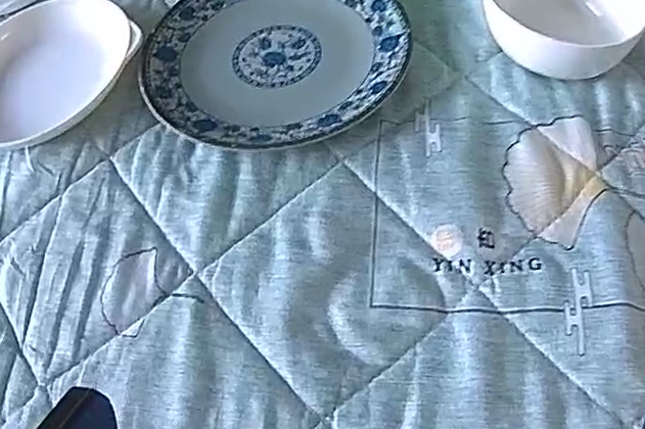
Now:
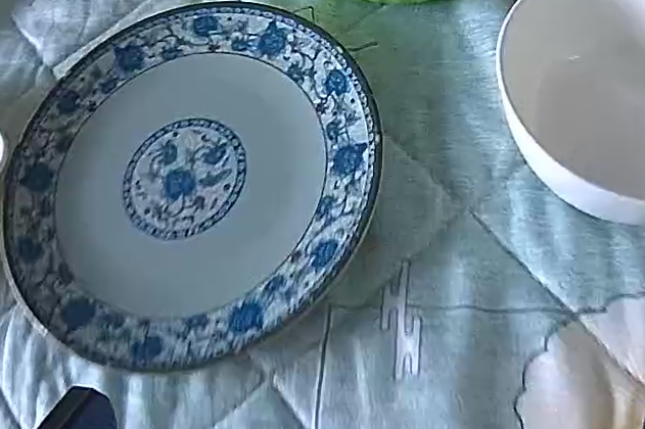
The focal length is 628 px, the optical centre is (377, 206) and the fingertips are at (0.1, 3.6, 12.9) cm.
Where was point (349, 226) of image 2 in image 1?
[393, 73]
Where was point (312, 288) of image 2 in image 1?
[373, 102]
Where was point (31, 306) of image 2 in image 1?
[169, 121]
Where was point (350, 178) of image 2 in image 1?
[392, 52]
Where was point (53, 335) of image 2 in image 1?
[186, 136]
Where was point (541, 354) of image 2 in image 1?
[516, 144]
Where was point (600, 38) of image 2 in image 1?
out of view
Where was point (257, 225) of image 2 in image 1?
[330, 78]
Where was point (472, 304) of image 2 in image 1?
[471, 117]
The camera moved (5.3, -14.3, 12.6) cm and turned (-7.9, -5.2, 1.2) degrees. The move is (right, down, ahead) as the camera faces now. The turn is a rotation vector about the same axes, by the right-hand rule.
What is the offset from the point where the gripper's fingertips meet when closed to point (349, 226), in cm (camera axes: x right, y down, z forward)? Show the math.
Same point in image 1: (393, 73)
Lens distortion: small
Corrected for the turn = (393, 73) rotated by (7.9, 5.2, -1.2) degrees = (448, -23)
Disparity in y = -23 − 226 = -249 px
Pixels from centre = -23 − 206 = -229 px
Depth = (focal length × move down − pixels from centre × move ahead) ÷ disparity = (628 × (-14.3) − (-229) × 12.6) ÷ (-249) = (-8980.4 − (-2885.4)) ÷ (-249) = -6095 ÷ (-249) = 24.5 cm
Right of the camera = (x − centre x) × depth ÷ focal length = (349 − 377) × 24.5 ÷ 628 = -1.1 cm
Down from the camera = (y − centre y) × depth ÷ focal length = (226 − 206) × 24.5 ÷ 628 = 0.8 cm
Offset = (right, down, depth) − fingertips = (-1.1, 0.8, 24.5) − (0.1, 3.6, 12.9) = (-1.2, -2.8, 11.6) cm
Between the fingers? no
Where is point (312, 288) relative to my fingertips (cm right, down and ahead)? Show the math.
Same point in image 1: (373, 102)
Lens distortion: small
Corrected for the turn = (373, 102) rotated by (7.9, 5.2, -1.2) degrees = (428, 9)
Disparity in y = 9 − 288 = -279 px
Pixels from centre = 9 − 206 = -197 px
Depth = (focal length × move down − pixels from centre × move ahead) ÷ disparity = (628 × (-14.3) − (-197) × 12.6) ÷ (-279) = (-8980.4 − (-2482.2)) ÷ (-279) = -6498.2 ÷ (-279) = 23.3 cm
Right of the camera = (x − centre x) × depth ÷ focal length = (312 − 377) × 23.3 ÷ 628 = -2.4 cm
Down from the camera = (y − centre y) × depth ÷ focal length = (288 − 206) × 23.3 ÷ 628 = 3.0 cm
Offset = (right, down, depth) − fingertips = (-2.4, 3.0, 23.3) − (0.1, 3.6, 12.9) = (-2.5, -0.6, 10.4) cm
Between the fingers? no
